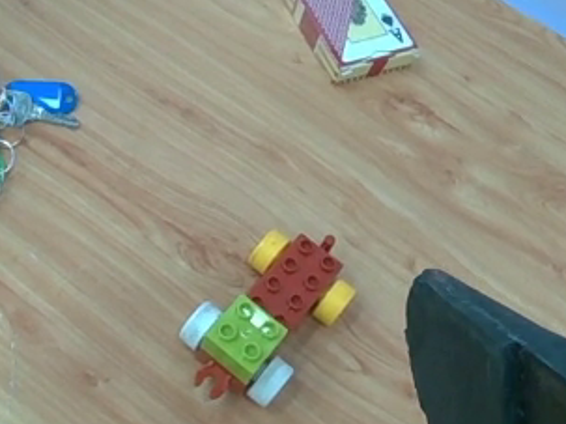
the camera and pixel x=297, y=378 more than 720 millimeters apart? No
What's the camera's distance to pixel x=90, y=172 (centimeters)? Roughly 49.9 centimeters from the viewpoint.
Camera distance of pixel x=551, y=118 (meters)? 0.610 meters from the camera.
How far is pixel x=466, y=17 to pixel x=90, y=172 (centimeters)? Just about 32.8 centimeters.
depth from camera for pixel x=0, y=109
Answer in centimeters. It's 50.2 centimeters away.
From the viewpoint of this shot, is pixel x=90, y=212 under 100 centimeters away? Yes
